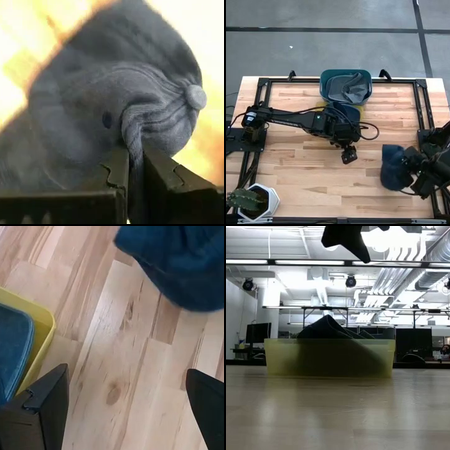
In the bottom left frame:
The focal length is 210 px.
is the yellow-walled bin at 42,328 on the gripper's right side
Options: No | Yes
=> No
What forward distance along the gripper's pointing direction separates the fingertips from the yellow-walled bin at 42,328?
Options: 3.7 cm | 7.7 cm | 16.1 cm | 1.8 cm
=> 16.1 cm
